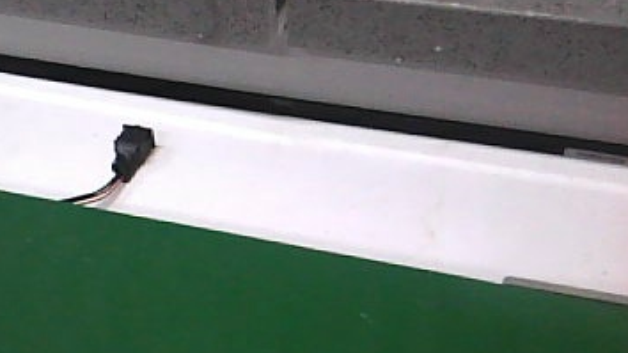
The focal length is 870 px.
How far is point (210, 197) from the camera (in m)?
0.531
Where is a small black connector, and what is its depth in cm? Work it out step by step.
Location: (137, 141)
Endpoints: (116, 177), (144, 127)
Span in pixels = √((144 - 116)² + (177 - 127)²) = 57 px
True span ≈ 3.8 cm
Distance from the camera = focal length · true span / span in pixels = 870 · 3.8 / 57 = 58.0 cm
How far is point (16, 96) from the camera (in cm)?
61.9
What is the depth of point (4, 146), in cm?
58.3
